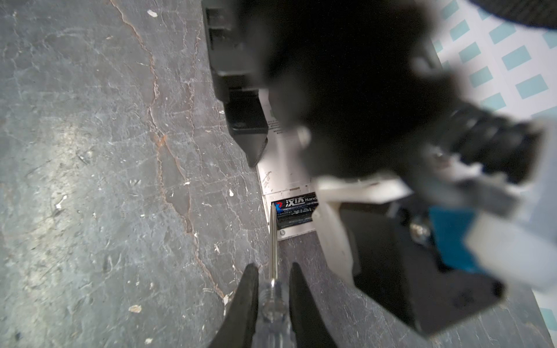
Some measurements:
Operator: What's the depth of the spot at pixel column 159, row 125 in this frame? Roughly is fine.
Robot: Along the camera's viewing axis, the spot at pixel column 159, row 125 is 155 mm out.
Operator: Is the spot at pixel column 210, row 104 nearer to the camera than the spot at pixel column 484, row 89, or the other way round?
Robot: In this photo, of the spot at pixel column 484, row 89 and the spot at pixel column 210, row 104, the one closer to the camera is the spot at pixel column 210, row 104.
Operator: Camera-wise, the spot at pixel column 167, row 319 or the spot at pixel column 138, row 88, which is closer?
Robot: Checking the spot at pixel column 167, row 319 against the spot at pixel column 138, row 88, the one with less depth is the spot at pixel column 167, row 319.
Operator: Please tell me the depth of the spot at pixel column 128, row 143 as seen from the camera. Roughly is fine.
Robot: Looking through the camera, the spot at pixel column 128, row 143 is about 143 mm away.
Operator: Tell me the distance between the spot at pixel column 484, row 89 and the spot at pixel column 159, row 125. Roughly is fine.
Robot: Measured point to point, the spot at pixel column 484, row 89 and the spot at pixel column 159, row 125 are 597 mm apart.
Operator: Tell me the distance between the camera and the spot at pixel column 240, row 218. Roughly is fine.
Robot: The depth of the spot at pixel column 240, row 218 is 159 mm.
